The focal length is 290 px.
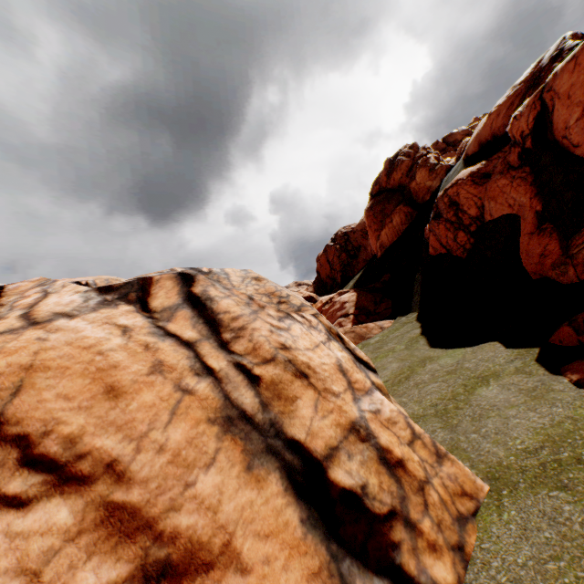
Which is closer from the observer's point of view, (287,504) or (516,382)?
(287,504)

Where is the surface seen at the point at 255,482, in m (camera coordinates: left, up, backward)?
(0.52, -2.74, -4.21)

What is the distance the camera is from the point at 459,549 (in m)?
4.59

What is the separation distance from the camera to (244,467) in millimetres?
4281

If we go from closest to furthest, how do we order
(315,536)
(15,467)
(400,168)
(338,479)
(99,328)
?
1. (15,467)
2. (315,536)
3. (338,479)
4. (99,328)
5. (400,168)

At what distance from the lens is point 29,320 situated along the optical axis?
4840 mm

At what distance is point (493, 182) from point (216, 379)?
665 inches

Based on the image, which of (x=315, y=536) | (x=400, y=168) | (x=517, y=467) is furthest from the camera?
(x=400, y=168)

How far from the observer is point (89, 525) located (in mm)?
3287

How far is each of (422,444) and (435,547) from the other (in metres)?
1.67

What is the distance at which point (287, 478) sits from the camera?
4.40 m

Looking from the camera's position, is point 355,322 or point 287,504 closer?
point 287,504

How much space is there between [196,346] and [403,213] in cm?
3104

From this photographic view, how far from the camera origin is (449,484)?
17.8ft

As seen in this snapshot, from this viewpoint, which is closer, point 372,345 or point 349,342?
point 349,342

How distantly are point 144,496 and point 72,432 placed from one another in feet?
4.16

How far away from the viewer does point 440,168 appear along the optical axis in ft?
87.4

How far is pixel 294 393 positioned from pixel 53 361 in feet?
12.6

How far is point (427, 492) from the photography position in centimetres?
507

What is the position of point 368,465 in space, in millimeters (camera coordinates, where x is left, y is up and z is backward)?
(-1310, -2988, -5020)

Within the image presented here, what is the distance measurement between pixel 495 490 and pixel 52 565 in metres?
6.75

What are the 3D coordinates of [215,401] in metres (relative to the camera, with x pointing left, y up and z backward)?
(1.25, -1.80, -4.81)

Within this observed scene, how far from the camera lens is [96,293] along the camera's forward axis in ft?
19.3
